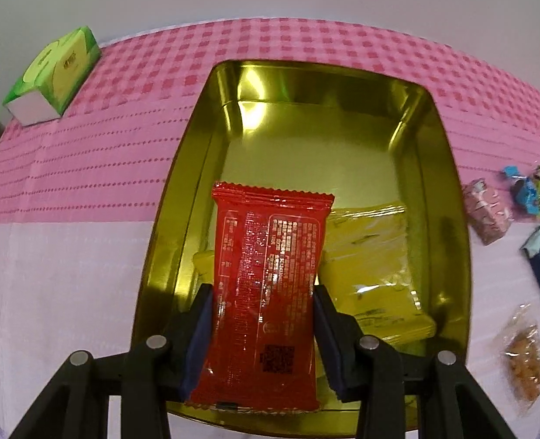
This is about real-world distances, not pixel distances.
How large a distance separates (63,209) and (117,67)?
0.664 ft

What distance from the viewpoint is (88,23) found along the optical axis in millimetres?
260

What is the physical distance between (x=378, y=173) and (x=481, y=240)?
109mm

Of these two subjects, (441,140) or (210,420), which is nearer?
(210,420)

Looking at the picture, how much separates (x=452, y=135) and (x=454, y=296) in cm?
16.8

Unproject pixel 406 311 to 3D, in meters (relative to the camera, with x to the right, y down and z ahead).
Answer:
(0.082, 0.055, 0.139)

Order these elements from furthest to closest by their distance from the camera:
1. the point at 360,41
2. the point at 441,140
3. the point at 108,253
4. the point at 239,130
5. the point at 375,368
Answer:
the point at 360,41 > the point at 239,130 > the point at 108,253 > the point at 441,140 > the point at 375,368

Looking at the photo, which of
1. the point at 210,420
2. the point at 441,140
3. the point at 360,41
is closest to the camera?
the point at 210,420

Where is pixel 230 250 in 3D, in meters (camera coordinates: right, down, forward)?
(-0.018, 0.014, 0.121)

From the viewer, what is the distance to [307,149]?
0.203 m

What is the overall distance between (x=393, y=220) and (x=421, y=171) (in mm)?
63

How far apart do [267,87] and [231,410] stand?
221mm

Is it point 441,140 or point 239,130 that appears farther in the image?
point 239,130

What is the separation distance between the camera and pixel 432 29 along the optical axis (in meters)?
0.263

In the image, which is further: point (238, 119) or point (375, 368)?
point (238, 119)

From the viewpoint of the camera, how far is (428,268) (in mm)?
167

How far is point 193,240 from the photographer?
0.561 ft

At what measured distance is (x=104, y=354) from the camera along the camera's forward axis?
14.8 cm

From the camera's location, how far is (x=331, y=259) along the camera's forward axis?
0.161 meters

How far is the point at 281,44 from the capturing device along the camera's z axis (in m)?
0.263

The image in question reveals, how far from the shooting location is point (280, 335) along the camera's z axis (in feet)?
0.356

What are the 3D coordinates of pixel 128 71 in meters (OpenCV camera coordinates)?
(-0.171, -0.181, 0.258)

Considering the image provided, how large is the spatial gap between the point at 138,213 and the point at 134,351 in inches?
5.59
